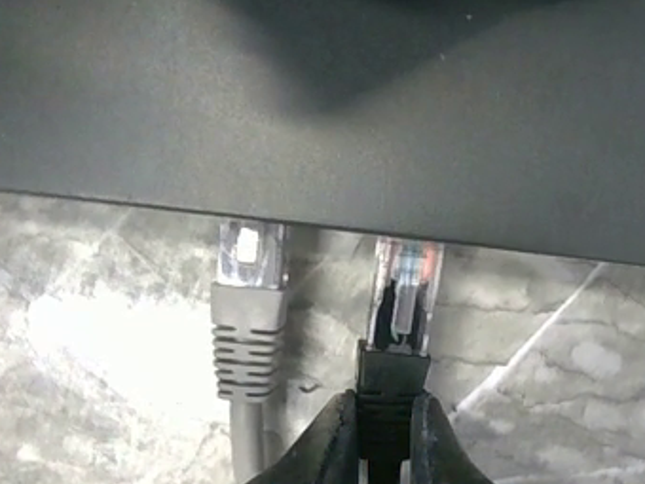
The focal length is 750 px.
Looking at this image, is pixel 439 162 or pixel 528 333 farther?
pixel 528 333

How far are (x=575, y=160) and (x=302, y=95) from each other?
0.152 feet

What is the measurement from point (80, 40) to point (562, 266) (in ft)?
0.315

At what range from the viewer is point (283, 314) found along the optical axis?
143 millimetres

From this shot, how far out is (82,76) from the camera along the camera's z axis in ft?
0.432

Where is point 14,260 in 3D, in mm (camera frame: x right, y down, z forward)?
(-63, 4, 161)

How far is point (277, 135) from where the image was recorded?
0.128 meters

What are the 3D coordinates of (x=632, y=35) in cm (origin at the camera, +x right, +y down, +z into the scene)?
(5.0, -3.4, 12.0)

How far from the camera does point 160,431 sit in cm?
15.7

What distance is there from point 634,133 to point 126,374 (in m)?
0.109

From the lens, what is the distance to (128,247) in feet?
0.519

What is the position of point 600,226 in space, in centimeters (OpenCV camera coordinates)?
(4.7, -0.3, 12.2)

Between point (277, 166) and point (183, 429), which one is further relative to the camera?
point (183, 429)

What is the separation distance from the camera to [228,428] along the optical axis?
0.155 meters

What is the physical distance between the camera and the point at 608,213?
0.401 ft

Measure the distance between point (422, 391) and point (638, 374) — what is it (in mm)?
45

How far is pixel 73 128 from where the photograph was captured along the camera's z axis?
0.434 feet

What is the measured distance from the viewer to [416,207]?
0.414ft

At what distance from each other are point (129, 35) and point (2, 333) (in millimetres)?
71

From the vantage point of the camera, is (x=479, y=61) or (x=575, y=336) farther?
(x=575, y=336)

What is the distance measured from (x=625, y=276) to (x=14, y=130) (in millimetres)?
115
